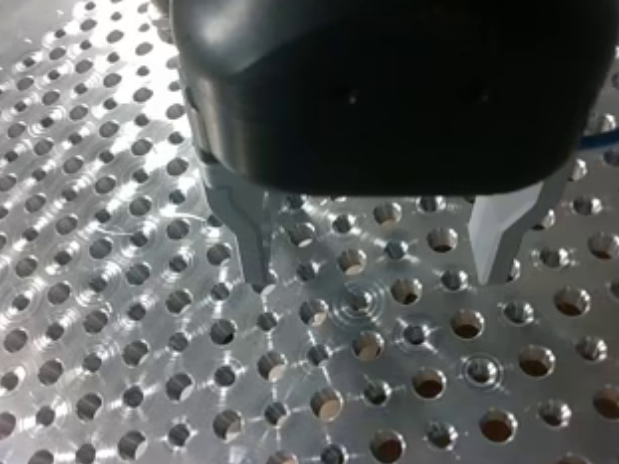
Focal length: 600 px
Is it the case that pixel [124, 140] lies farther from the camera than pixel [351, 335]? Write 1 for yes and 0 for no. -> 1
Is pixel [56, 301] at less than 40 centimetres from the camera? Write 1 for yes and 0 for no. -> 1
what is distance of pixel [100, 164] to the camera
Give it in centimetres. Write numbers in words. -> Twenty-four centimetres
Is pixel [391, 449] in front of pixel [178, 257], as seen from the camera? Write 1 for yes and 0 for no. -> 1
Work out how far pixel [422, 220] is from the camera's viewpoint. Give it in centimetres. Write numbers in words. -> Nineteen centimetres
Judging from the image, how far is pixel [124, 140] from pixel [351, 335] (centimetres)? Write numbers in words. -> Thirteen centimetres
